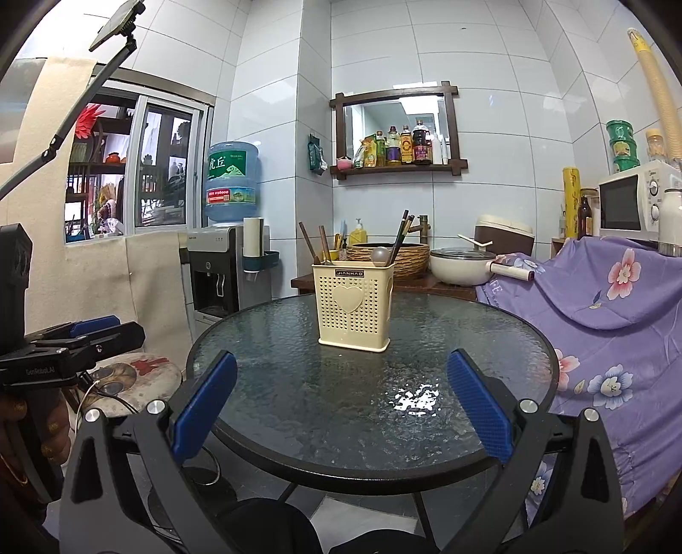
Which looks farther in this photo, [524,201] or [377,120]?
[377,120]

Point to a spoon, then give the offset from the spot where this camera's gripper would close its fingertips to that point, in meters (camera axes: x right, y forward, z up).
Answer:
[379,255], offset (0.074, 0.374, 0.075)

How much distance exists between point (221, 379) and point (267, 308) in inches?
26.55

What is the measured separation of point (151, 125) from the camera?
88.5 centimetres

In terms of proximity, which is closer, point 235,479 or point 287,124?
point 235,479

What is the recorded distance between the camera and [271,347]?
1.602ft

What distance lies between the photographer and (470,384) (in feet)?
0.300

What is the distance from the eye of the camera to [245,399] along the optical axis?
0.317 m

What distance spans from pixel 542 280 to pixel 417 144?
0.905m

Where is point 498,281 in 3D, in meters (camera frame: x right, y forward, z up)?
(0.588, 0.857, -0.025)

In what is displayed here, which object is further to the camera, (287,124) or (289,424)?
(287,124)

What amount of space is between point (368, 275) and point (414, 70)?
1.519m

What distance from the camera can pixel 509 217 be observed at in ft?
3.837

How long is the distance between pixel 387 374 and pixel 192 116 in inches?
60.08

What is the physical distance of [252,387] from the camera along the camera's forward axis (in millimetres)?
348

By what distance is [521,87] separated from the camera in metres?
0.956

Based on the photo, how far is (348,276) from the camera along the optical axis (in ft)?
1.496

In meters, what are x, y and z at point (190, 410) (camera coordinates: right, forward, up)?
(-0.053, 0.072, -0.048)
